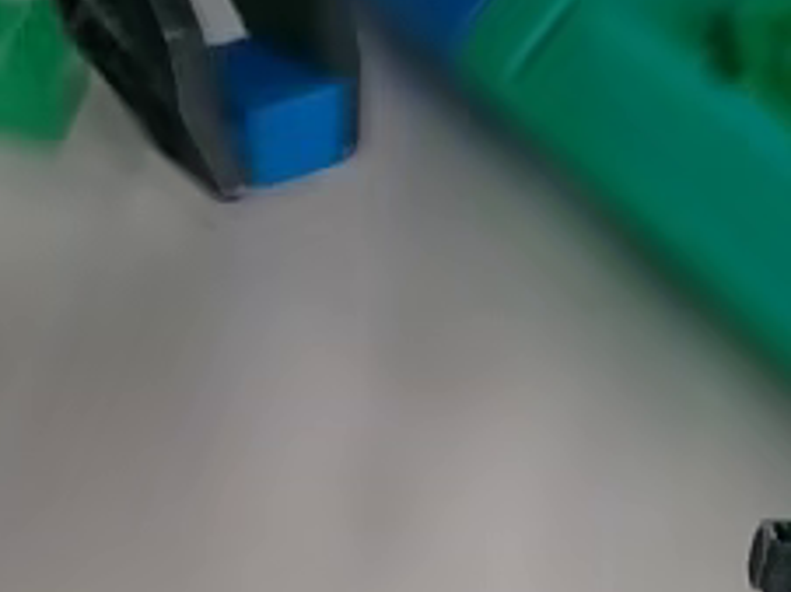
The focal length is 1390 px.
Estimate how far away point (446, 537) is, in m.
0.24
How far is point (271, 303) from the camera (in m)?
0.27
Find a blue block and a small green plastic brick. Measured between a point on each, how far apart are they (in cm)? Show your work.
Blue block: pixel (288, 110), depth ≈ 27.0 cm
Small green plastic brick: pixel (1, 71), depth ≈ 28.9 cm
Gap across the image ≈ 6.0 cm
Depth gap = 28.9 - 27.0 = 1.9 cm
Distance = sqrt(gap across the image^2 + depth gap^2) = sqrt(6.0^2 + 1.9^2) = 6.3 cm
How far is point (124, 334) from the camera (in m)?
0.27
